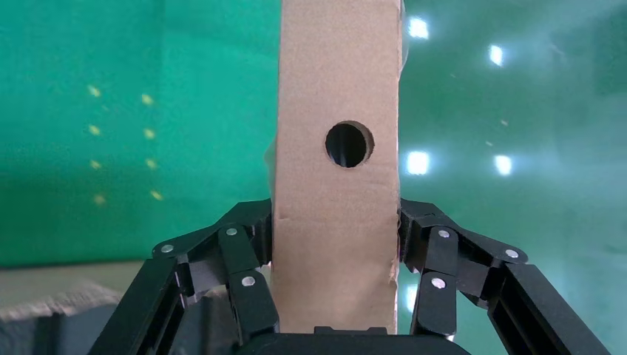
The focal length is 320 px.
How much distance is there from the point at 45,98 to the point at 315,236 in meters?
0.562

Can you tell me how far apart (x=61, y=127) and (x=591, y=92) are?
3.922ft

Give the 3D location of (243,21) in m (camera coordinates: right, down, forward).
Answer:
(-0.138, -0.306, 0.616)

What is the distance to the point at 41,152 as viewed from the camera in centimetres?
47.8

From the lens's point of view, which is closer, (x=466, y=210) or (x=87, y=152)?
(x=87, y=152)

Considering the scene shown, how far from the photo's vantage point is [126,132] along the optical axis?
1.716 feet

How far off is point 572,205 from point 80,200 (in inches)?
42.70

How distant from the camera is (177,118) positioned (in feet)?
1.827

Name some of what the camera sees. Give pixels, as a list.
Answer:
- box (336, 163)

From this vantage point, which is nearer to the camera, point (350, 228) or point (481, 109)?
point (350, 228)

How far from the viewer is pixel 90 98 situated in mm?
505

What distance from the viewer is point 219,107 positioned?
1.925 feet

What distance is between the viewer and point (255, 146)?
607 millimetres

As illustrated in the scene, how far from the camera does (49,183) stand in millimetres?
480

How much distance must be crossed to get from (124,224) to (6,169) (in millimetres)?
173

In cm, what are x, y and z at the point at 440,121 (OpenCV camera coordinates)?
(29.2, -13.9, 75.4)

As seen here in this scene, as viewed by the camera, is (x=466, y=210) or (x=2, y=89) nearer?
(x=2, y=89)

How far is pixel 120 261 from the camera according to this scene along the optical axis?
0.501 meters
